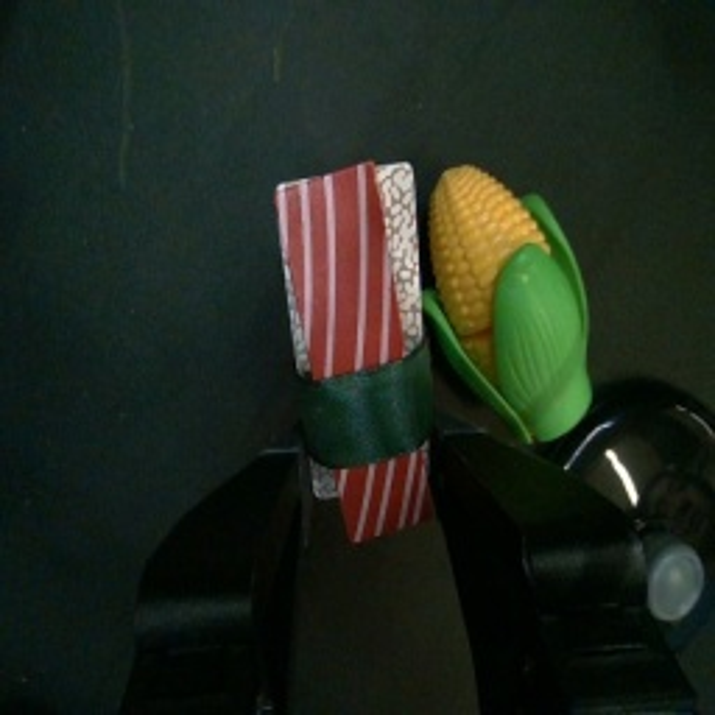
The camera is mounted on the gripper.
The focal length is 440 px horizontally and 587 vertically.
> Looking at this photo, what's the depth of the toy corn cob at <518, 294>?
0.136 m
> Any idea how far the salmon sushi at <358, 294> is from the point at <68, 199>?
0.107 m
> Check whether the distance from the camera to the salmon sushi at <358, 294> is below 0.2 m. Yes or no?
yes
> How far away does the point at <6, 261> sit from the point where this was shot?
0.143 m
